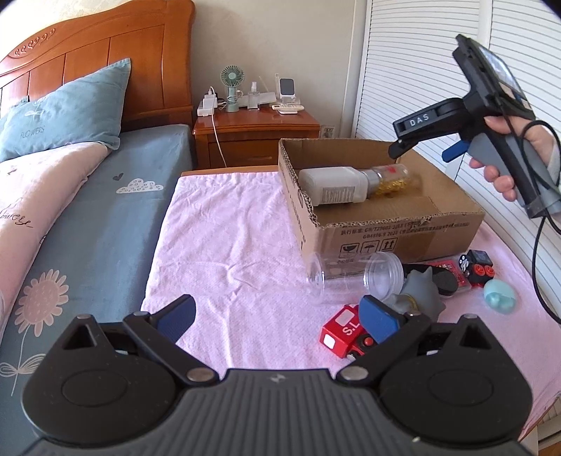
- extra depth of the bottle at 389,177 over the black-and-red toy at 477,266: 12 cm
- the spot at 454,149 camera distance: 29 cm
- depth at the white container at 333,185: 34 cm
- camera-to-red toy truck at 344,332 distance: 21 cm
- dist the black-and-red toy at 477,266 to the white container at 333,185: 23 cm
